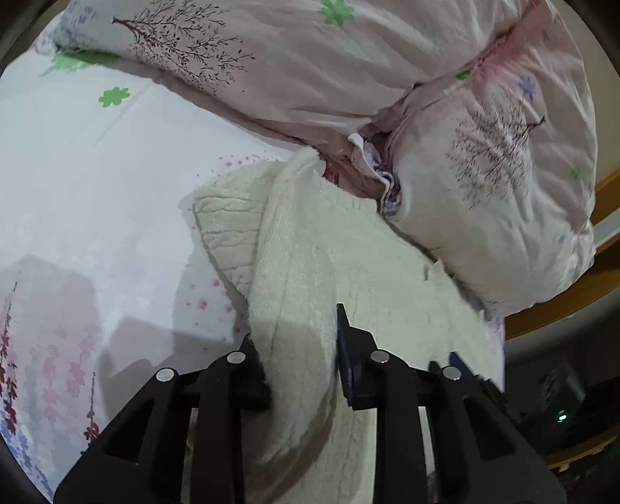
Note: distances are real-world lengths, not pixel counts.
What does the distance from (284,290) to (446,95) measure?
0.233 meters

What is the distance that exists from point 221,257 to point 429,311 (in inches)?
7.74

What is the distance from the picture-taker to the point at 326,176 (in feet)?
0.714

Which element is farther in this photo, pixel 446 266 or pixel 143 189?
pixel 446 266

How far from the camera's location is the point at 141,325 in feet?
0.284

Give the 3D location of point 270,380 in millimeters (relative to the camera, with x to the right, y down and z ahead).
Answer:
(-14, 47, 77)

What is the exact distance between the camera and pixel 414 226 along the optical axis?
24.1cm

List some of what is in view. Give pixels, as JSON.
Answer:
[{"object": "bedsheet", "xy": [97, 175]}]

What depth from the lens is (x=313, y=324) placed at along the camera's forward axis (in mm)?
96

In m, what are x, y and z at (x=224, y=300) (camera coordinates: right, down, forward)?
(-0.044, 0.026, 0.119)

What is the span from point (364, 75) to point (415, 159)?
3.85 inches

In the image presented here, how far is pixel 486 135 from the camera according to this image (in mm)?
158

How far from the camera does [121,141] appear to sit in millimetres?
102

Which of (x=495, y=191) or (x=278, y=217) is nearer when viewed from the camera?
(x=278, y=217)

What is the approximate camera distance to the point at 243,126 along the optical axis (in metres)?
0.170

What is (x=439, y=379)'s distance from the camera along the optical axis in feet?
0.208

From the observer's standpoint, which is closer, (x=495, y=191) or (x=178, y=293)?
(x=178, y=293)

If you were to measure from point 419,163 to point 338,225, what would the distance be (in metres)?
0.108
